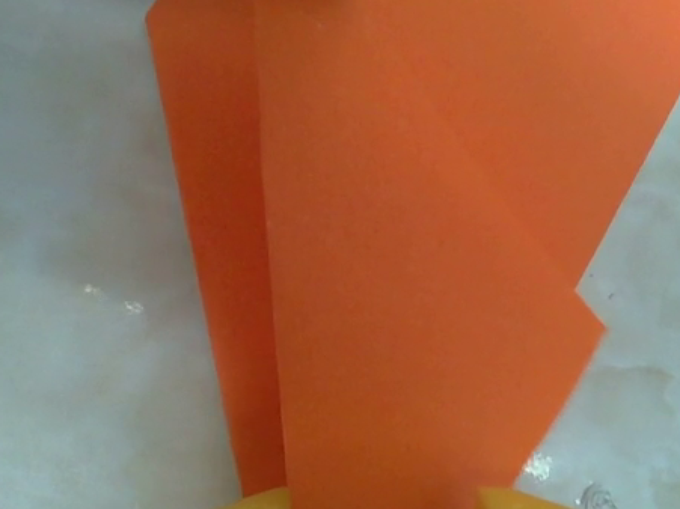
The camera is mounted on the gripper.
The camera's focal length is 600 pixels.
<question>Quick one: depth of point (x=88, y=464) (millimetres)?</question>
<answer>98mm, roughly.</answer>
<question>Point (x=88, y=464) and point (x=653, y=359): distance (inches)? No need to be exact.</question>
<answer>I get 4in.</answer>
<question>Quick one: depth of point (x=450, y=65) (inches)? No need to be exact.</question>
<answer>Point (x=450, y=65) sits about 4in away.</answer>
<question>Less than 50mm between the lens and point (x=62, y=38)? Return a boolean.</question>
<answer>False</answer>
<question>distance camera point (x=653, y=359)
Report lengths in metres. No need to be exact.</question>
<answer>About 0.12m from the camera.</answer>
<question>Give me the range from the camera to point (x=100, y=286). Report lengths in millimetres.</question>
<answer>It's roughly 102mm from the lens.</answer>
